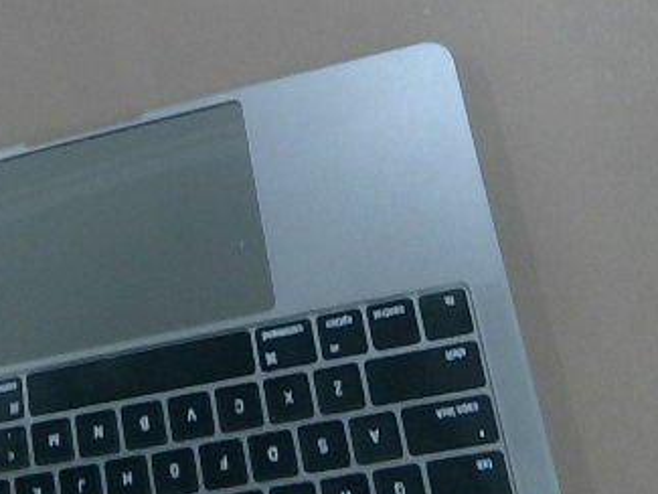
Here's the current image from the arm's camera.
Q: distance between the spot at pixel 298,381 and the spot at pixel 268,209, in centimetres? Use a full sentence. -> The distance separating the spot at pixel 298,381 and the spot at pixel 268,209 is roughly 6.7 cm.
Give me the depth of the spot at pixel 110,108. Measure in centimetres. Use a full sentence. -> Measured from the camera, the spot at pixel 110,108 is 39.0 cm away.
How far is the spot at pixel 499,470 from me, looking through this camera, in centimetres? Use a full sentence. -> In camera coordinates, the spot at pixel 499,470 has a depth of 34.0 cm.
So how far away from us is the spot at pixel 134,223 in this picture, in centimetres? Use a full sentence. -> The spot at pixel 134,223 has a depth from the camera of 37.6 cm.
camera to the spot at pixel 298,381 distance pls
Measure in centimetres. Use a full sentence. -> The estimated depth of the spot at pixel 298,381 from the camera is 35.5 cm.
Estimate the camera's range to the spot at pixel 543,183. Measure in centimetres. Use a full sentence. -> Measured from the camera, the spot at pixel 543,183 is 35.5 cm away.
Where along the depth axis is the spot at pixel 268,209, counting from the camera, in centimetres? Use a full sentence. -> The estimated depth of the spot at pixel 268,209 from the camera is 36.7 cm.
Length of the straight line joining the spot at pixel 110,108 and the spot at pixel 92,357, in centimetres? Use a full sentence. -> Between the spot at pixel 110,108 and the spot at pixel 92,357, the distance is 10.4 cm.
